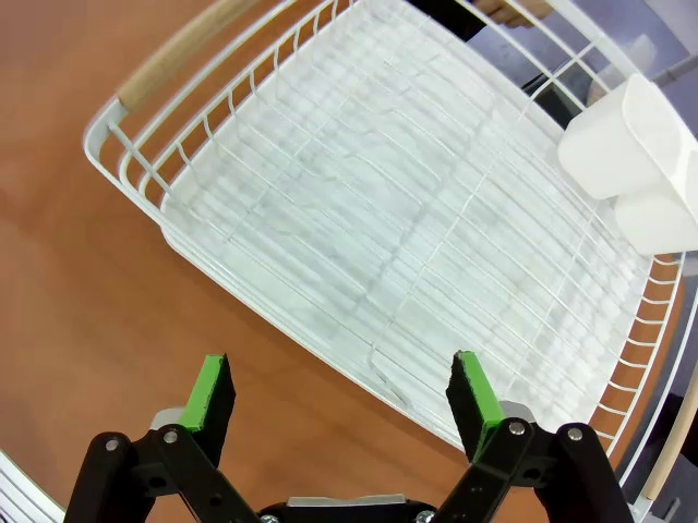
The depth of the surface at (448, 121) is 33.5 centimeters.
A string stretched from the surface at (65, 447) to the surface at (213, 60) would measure 36.1 centimeters.
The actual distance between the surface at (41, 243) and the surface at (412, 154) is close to 32.7 centimeters.
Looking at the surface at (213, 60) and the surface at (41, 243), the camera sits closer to the surface at (41, 243).
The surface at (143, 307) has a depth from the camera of 27.4 centimeters.
